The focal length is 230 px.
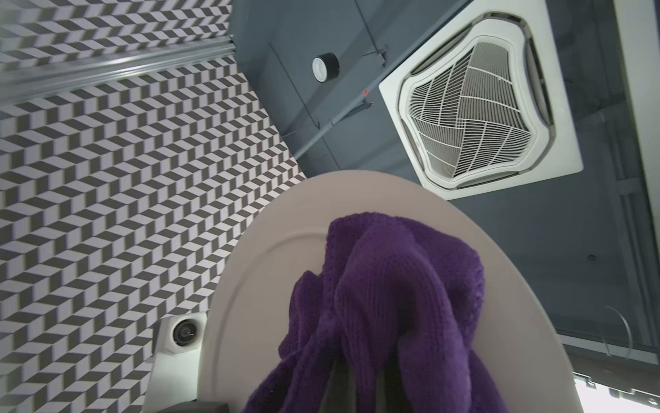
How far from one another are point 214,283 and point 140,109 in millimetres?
433

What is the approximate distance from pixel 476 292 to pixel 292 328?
0.074 meters

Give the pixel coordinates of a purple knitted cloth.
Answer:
[393,286]

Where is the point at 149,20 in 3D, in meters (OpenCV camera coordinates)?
(-0.372, -0.351, 0.447)

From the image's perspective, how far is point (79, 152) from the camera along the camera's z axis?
47.9 cm

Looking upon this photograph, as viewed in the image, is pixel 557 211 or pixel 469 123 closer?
pixel 469 123

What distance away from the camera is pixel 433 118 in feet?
3.373

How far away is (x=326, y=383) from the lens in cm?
6.4

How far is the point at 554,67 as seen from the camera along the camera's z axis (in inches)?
29.20

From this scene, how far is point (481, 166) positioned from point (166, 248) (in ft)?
3.799

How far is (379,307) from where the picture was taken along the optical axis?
0.070 metres

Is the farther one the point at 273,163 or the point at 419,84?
the point at 419,84

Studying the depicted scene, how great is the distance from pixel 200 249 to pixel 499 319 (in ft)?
2.162

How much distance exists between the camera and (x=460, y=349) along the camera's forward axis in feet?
0.218

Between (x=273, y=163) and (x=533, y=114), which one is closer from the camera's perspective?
(x=273, y=163)

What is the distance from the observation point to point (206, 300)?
596mm

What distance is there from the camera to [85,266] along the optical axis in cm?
47.0

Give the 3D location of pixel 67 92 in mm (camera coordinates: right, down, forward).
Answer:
(-564, -235, 477)
